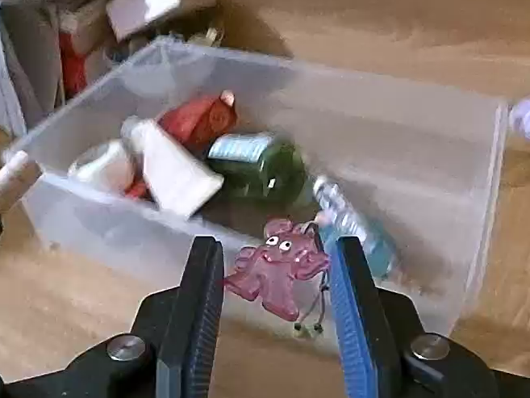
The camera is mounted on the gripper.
- If you cropped rows off the top of the photo one at a time, which of the pink translucent figure charm or the dark green bottle near column 264, row 168 would disappear first?
- The dark green bottle.
- With one ping from a sonar on the camera, would it pick up the echo off the dark green bottle near column 264, row 168 before the one off the pink translucent figure charm?
- No.
